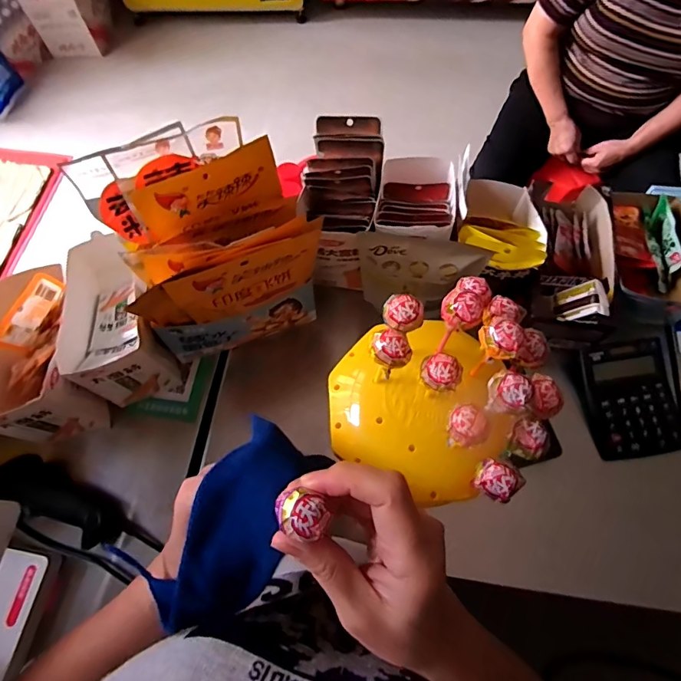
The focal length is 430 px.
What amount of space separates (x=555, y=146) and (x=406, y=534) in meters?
1.200

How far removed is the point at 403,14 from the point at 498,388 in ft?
8.597

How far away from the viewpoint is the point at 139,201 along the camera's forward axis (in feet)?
1.383

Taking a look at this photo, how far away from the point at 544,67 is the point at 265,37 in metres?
1.523

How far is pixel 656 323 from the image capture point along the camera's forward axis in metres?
0.606

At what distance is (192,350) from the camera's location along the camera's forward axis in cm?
56.3

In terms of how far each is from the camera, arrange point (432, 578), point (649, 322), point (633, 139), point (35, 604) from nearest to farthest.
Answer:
point (432, 578), point (35, 604), point (649, 322), point (633, 139)

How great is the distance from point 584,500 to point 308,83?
1920mm

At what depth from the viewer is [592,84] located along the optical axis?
102.7 centimetres

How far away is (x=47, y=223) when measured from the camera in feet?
5.613

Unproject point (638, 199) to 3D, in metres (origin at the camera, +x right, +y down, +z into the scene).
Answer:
(0.449, -0.213, 0.652)

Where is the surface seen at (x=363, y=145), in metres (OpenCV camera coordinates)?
(0.031, -0.257, 0.569)

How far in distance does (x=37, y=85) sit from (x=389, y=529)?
8.220 ft

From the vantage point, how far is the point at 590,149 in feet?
3.653

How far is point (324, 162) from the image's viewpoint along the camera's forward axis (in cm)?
56.0

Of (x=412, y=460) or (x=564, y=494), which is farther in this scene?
(x=564, y=494)

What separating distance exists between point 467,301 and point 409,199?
0.351m

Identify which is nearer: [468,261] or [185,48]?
[468,261]

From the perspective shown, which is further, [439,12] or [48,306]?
[439,12]

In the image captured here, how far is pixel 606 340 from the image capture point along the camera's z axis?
0.559 meters

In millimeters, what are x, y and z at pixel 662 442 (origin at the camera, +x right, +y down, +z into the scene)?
(404, 127, 542)

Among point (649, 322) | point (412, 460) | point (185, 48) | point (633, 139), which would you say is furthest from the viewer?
point (185, 48)

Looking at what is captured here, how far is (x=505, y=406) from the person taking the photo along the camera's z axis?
0.787 feet
